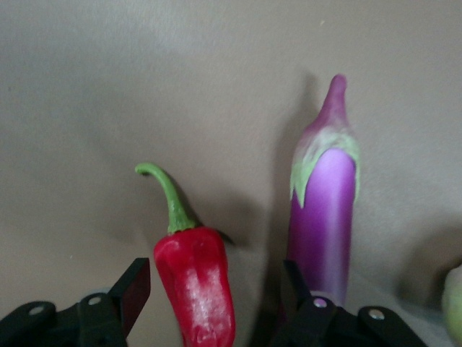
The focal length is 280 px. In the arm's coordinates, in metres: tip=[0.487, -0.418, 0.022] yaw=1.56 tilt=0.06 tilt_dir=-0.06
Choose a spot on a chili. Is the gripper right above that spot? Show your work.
Chili: at (195, 288)
Going straight down, the gripper lands at: (215, 282)
Gap right in the image ≈ -0.011 m
Gap up in the image ≈ 0.001 m
Image right, in the arm's axes = (cos(yaw), sin(yaw)) = (cos(1.56), sin(1.56)) = (0.011, 1.000)
Image up, in the arm's axes = (-sin(yaw), cos(yaw)) = (-1.000, 0.011)
Move = gap right * image right + gap up * image up = -0.011 * (0.011, 1.000) + 0.001 * (-1.000, 0.011) = (-0.001, -0.011) m
Goal = tip + move = (0.487, -0.418) + (-0.001, -0.011) = (0.486, -0.429) m
Distance to move = sqrt((-0.001)^2 + (-0.011)^2) = 0.011 m
Lined up (within 0.02 m)? 0.011 < 0.02, so yes
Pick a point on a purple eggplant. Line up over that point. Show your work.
Purple eggplant: at (325, 217)
Going straight down, the gripper lands at: (215, 282)
Gap right in the image ≈ 0.059 m
Gap up in the image ≈ 0.043 m
Image right, in the arm's axes = (cos(yaw), sin(yaw)) = (cos(1.56), sin(1.56)) = (0.011, 1.000)
Image up, in the arm's axes = (-sin(yaw), cos(yaw)) = (-1.000, 0.011)
Move = gap right * image right + gap up * image up = 0.059 * (0.011, 1.000) + 0.043 * (-1.000, 0.011) = (-0.042, 0.059) m
Goal = tip + move = (0.487, -0.418) + (-0.042, 0.059) = (0.445, -0.359) m
Distance to move = sqrt((-0.042)^2 + 0.059^2) = 0.072 m
Lined up already (within 0.02 m)? 0.072 >= 0.02, so no
